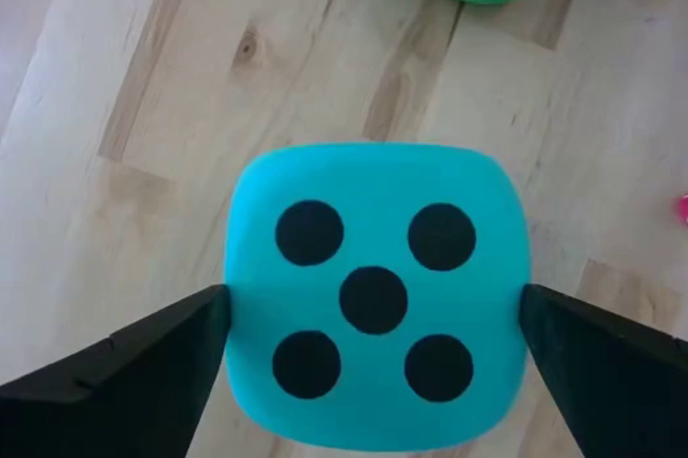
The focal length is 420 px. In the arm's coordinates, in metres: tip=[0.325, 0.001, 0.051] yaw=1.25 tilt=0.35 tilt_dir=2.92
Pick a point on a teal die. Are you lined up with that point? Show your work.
Teal die: pixel (375, 295)
Going straight down, the gripper lands at: (378, 300)
Error right in the image: about -0.001 m
Error up in the image: about 0.002 m
Image right, in the arm's axes = (cos(yaw), sin(yaw)) = (cos(1.25), sin(1.25)) = (0.315, 0.949)
Image up, in the arm's axes = (-sin(yaw), cos(yaw)) = (-0.949, 0.315)
Move = error right * image right + error up * image up = -0.001 * (0.315, 0.949) + 0.002 * (-0.949, 0.315) = (-0.002, 0.000) m
Goal = tip + move = (0.325, 0.001) + (-0.002, 0.000) = (0.323, 0.001) m
Length of the move = sqrt((-0.002)^2 + 0.000^2) = 0.002 m
Lined up (within 0.02 m)? 0.002 < 0.02, so yes
